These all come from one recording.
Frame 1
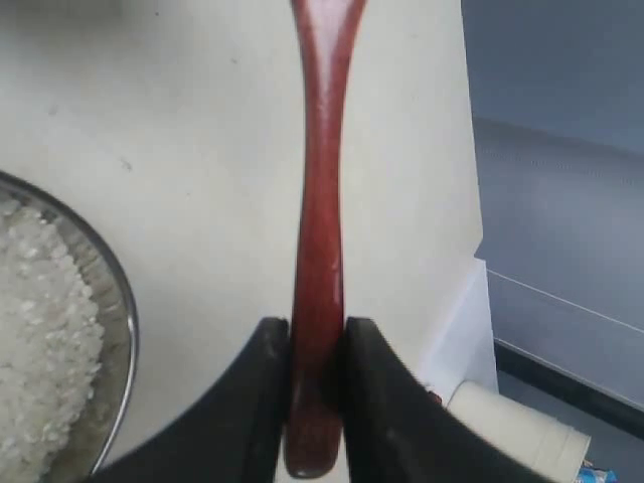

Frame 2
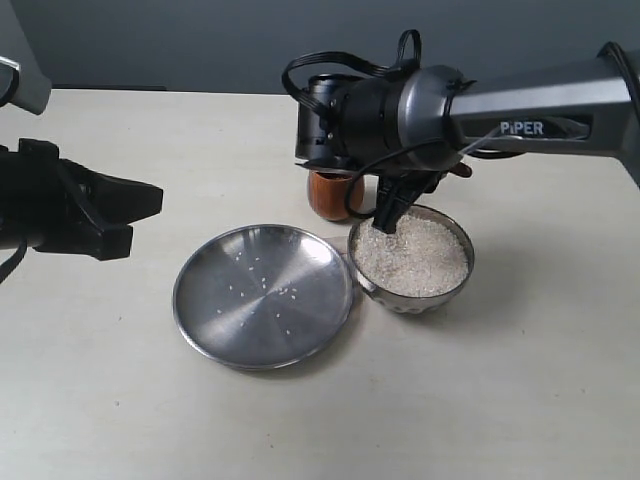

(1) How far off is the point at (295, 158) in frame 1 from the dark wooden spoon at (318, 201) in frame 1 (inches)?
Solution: Approx. 7.8 in
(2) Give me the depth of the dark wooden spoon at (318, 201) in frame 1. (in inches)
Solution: Approx. 4.1 in
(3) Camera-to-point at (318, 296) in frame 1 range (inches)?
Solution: Approx. 4.1 in
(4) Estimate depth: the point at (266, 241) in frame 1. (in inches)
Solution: Approx. 12.0 in
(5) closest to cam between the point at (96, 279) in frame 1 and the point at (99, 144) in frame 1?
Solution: The point at (96, 279) in frame 1
